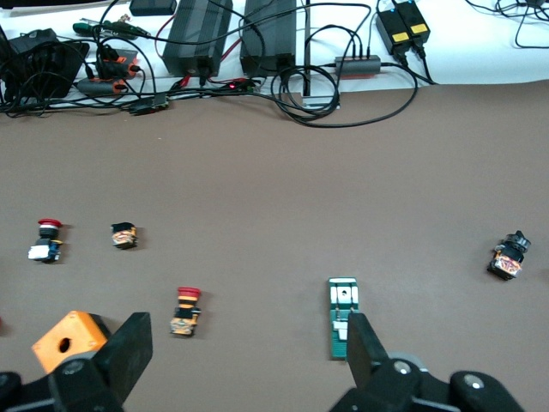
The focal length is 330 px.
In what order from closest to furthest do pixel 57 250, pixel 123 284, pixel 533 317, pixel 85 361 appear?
pixel 85 361 < pixel 533 317 < pixel 123 284 < pixel 57 250

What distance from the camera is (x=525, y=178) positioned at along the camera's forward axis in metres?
0.589

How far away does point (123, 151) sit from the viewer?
2.337 feet

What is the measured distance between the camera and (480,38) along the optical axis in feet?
2.413

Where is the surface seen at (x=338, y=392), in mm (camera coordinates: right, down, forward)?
(91, 272, 490)

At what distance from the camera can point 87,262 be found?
2.035 feet

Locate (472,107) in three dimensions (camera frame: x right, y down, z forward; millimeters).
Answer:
(390, -204, 659)

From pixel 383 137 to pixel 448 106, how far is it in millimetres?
151

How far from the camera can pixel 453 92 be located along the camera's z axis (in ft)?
2.223

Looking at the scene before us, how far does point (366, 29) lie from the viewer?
0.779 metres

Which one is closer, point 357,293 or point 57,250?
point 357,293

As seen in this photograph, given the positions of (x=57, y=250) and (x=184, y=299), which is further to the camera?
(x=57, y=250)

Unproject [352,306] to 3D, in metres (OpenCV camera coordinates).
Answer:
(0.114, 0.146, 0.500)

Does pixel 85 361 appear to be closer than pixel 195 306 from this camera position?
Yes

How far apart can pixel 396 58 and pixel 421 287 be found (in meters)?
0.498

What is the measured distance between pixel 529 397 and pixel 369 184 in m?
0.390

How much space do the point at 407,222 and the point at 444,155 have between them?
15.9cm

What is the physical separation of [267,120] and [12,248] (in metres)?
0.568

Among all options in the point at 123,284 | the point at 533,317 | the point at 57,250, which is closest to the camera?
the point at 533,317

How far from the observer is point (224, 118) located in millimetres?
716

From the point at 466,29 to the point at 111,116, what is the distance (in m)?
0.835

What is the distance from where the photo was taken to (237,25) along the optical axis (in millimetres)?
802

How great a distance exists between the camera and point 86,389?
3.75 inches
